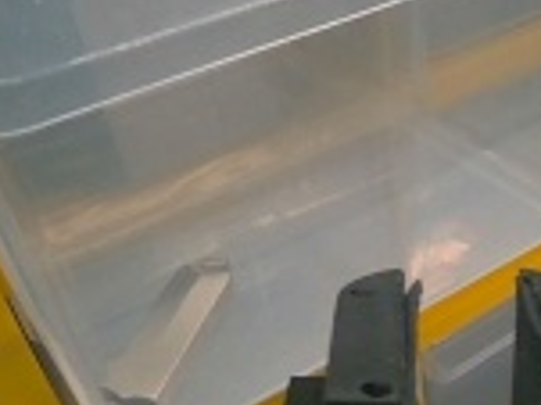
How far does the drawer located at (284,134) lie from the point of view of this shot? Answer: The drawer located at (284,134) sits 0.217 meters from the camera.
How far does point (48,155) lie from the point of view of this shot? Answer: Point (48,155) sits 0.187 meters from the camera.
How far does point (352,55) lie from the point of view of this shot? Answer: Point (352,55) sits 0.221 meters from the camera.
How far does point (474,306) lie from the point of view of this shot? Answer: Point (474,306) sits 0.291 meters from the camera.
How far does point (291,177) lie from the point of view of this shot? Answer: Point (291,177) sits 0.222 meters from the camera.
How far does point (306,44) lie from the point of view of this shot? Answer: Point (306,44) sits 0.212 meters from the camera.
